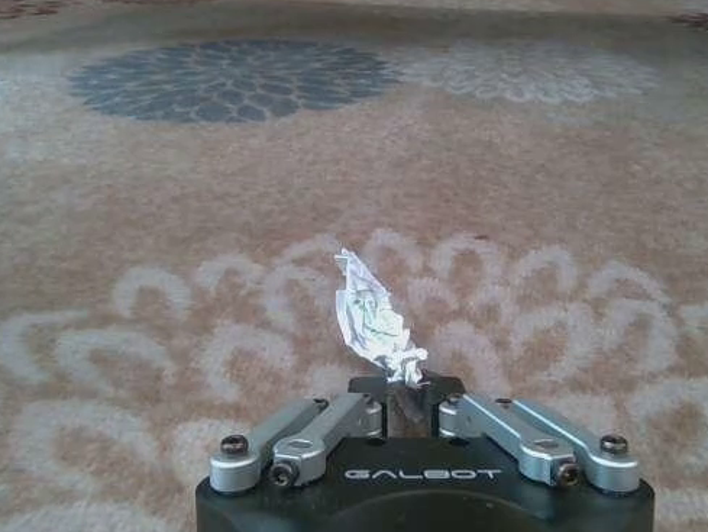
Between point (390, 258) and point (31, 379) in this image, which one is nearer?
point (31, 379)

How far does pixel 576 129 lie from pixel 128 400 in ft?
1.398

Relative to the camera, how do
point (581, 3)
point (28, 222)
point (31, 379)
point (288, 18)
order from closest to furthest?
point (31, 379), point (28, 222), point (288, 18), point (581, 3)

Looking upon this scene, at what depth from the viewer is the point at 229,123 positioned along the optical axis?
1.668 ft

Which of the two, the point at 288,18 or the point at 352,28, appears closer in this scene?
the point at 352,28

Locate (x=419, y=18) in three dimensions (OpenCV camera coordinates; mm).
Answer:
(116, -438, 990)

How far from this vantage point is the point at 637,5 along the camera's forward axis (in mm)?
1158

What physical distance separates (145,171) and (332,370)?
0.258 meters

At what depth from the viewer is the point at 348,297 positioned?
0.845 feet

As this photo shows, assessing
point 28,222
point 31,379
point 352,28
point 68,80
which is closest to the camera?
point 31,379

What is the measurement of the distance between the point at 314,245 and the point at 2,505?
18.9cm

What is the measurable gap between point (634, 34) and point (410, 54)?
39.6 cm

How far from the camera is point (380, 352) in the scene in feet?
0.740

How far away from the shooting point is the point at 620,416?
214 millimetres

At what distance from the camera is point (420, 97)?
57.5 cm

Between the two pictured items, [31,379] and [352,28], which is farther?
[352,28]

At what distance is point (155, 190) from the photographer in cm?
39.2

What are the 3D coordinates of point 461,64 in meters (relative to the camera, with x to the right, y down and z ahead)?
(0.134, -0.251, 0.697)

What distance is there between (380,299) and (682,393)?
0.130 meters

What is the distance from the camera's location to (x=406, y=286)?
29.2cm

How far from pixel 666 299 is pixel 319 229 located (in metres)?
0.193

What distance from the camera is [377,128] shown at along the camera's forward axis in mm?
498

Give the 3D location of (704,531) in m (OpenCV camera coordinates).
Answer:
(0.110, 0.083, 0.174)
